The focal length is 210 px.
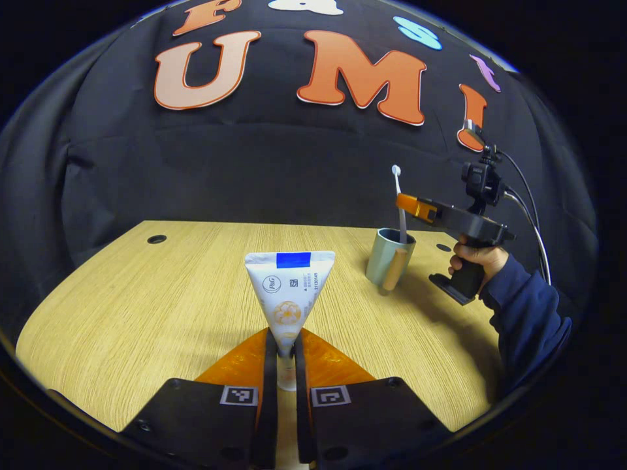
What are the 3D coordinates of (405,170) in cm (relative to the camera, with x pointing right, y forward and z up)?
(34.5, 68.7, 26.9)

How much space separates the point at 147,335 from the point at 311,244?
483 millimetres

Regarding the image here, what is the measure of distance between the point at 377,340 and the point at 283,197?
57.0cm

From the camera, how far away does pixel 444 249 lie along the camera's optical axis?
69.4cm

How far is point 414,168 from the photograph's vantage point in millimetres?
687

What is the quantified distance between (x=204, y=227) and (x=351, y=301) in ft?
1.702

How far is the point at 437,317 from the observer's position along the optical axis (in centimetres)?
35.5

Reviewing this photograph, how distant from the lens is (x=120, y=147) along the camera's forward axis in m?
0.432

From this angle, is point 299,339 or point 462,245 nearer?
point 299,339

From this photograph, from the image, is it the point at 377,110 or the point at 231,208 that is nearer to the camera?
the point at 377,110

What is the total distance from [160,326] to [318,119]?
2.288ft

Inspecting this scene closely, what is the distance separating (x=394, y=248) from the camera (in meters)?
0.405

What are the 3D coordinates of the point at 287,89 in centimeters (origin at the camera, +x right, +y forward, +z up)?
(-5.6, 47.0, 48.5)

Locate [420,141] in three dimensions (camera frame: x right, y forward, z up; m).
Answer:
(0.401, 0.619, 0.378)

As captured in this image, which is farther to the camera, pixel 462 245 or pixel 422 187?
pixel 422 187

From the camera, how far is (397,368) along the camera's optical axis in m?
0.243

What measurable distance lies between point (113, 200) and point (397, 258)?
36.82 inches

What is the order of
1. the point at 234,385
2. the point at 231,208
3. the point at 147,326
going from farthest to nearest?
the point at 231,208
the point at 147,326
the point at 234,385

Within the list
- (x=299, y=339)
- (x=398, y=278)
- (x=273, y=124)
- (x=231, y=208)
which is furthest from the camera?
(x=231, y=208)

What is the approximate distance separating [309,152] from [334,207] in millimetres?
246

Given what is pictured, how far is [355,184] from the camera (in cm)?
70.3

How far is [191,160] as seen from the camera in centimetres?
55.8

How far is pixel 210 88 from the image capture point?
419mm
